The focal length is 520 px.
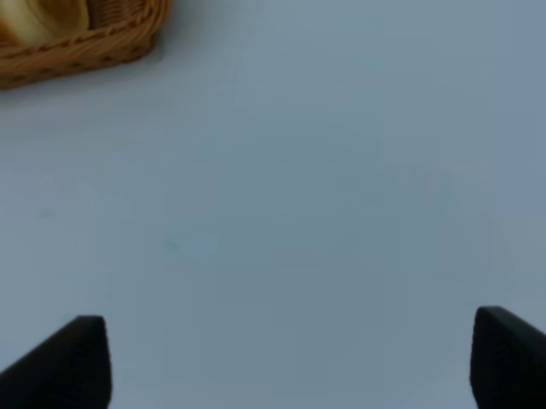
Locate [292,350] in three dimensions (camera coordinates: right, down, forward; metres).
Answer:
(0.012, 0.100, 0.358)

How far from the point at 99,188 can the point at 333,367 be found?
21.8 cm

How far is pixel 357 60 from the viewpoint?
41.7 cm

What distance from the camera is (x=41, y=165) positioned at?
1.343 feet

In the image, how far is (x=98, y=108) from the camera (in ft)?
1.379

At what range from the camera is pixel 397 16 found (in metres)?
0.425

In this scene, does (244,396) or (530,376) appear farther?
(244,396)

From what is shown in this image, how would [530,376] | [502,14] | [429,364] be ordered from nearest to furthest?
[530,376]
[429,364]
[502,14]

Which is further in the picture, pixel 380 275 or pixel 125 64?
pixel 125 64

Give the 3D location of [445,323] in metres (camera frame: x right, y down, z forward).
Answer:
(0.117, 0.081, 0.357)

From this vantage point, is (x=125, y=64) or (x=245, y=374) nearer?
(x=245, y=374)

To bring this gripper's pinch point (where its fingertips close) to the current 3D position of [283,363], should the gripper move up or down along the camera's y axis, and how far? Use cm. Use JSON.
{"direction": "down", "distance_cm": 7.8}

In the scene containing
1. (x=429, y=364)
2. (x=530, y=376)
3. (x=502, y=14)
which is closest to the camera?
(x=530, y=376)

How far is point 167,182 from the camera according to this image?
0.399 m

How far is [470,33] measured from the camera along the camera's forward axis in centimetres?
41.7

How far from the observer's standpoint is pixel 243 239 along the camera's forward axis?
0.382 m

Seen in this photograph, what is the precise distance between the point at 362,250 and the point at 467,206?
8.3 cm

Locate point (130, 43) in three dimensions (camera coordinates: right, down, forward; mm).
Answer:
(-101, -114, 368)

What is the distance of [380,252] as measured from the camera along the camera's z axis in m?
0.373

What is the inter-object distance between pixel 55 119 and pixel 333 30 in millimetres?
235

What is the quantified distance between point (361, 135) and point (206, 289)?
0.164m

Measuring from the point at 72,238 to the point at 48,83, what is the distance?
0.441 feet

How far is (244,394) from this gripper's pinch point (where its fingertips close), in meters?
0.252

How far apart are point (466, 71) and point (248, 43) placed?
0.174 metres

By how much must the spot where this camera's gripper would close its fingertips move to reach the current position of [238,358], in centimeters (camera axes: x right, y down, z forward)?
(-2.8, 7.5, 23.8)

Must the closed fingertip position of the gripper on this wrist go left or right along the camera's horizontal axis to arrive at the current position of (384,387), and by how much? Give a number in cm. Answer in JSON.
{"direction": "right", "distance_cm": 7.0}

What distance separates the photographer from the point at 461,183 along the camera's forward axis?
38.4cm
